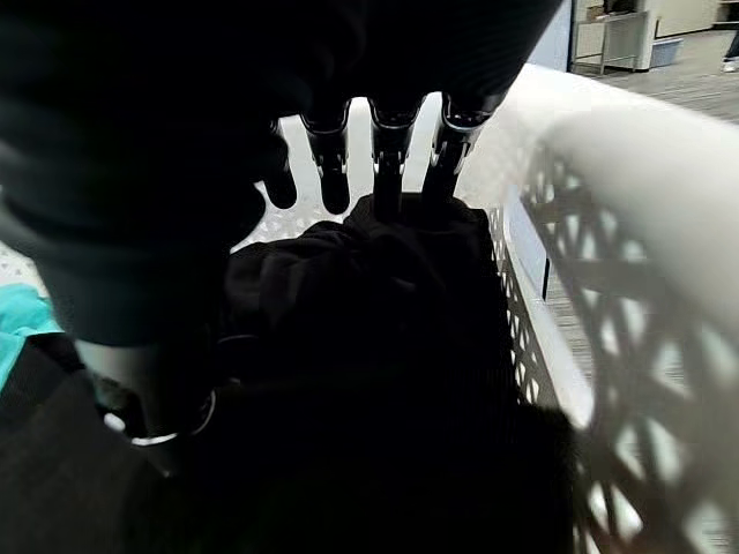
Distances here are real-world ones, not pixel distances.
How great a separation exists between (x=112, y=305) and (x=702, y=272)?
10.8 centimetres

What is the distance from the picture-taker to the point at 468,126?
105 millimetres

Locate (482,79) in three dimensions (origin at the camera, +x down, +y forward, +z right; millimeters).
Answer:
(-44, 74, 26)

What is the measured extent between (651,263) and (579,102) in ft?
0.260

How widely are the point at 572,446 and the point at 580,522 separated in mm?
24

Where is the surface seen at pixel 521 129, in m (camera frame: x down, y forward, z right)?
(-0.076, 0.169, 0.078)

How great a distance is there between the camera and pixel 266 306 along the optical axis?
161 millimetres

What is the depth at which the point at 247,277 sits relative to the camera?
18.5 cm

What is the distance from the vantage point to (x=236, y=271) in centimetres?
18.7

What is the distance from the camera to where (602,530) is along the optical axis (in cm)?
11.3

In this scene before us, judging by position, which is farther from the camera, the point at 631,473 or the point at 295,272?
the point at 295,272

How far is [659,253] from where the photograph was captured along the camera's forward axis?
8.1 cm

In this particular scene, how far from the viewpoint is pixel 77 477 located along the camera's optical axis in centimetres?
14.7

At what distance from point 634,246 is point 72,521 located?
8.28 inches

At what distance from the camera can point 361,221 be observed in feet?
0.616

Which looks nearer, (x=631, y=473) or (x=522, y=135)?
(x=631, y=473)

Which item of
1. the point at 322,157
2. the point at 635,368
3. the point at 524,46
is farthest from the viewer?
the point at 322,157

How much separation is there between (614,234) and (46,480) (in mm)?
223

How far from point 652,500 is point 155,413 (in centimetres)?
12.2

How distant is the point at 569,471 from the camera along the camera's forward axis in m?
0.131

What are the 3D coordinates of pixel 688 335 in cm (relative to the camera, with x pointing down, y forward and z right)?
(0.8, 7.5, 6.9)

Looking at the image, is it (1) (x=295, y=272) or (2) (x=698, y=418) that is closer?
(2) (x=698, y=418)

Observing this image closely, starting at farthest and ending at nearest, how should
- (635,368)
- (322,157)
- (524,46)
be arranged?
(322,157) → (635,368) → (524,46)
